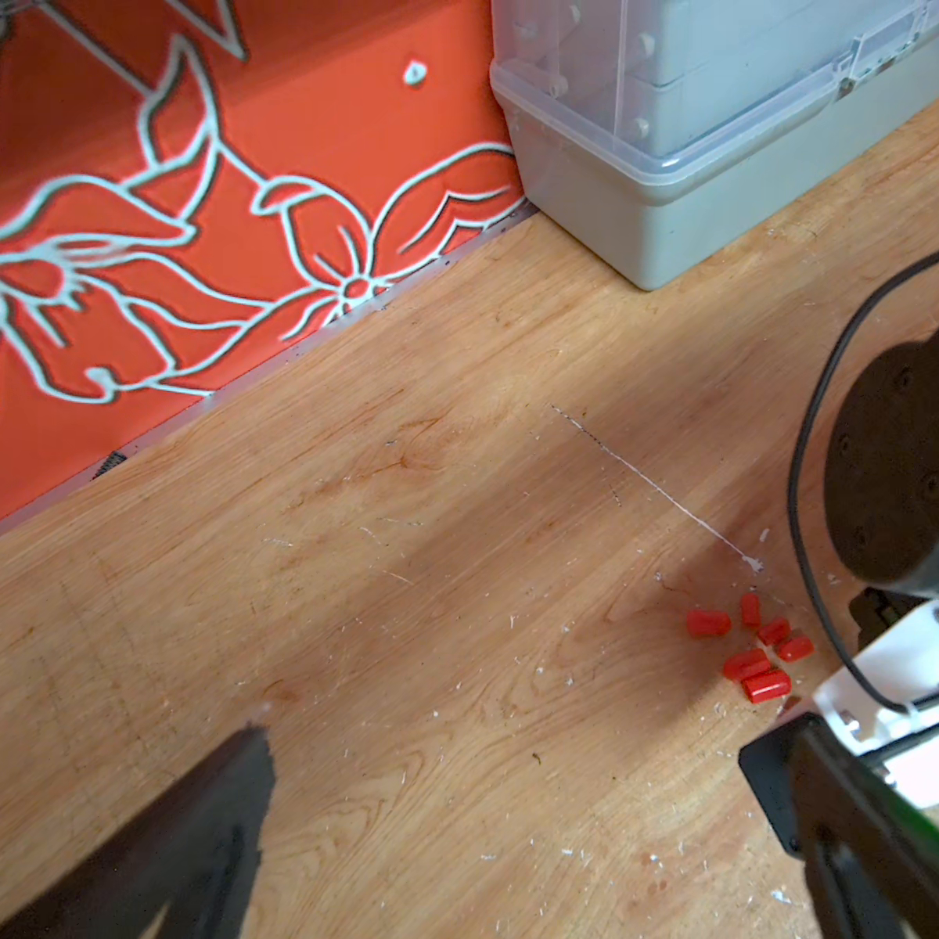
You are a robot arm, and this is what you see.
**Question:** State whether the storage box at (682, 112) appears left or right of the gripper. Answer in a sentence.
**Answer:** With the gripper as reference, the storage box at (682, 112) sits to the right.

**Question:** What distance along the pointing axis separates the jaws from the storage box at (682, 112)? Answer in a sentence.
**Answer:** Depth-wise, along the approach, the storage box at (682, 112) lies in front of the fingers by 0.319 meters.

